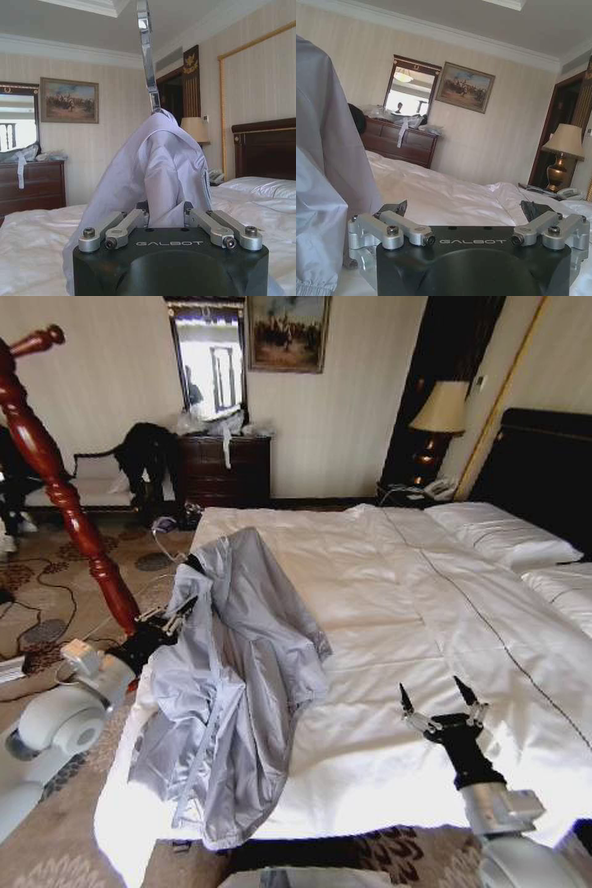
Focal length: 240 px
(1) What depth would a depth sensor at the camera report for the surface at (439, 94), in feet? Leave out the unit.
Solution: 12.4
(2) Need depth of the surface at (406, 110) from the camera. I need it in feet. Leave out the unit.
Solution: 12.3
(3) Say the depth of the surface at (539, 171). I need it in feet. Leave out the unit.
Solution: 12.2
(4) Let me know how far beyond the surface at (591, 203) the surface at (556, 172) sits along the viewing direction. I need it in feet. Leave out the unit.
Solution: 2.4
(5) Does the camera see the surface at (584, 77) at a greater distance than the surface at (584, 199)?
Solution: yes
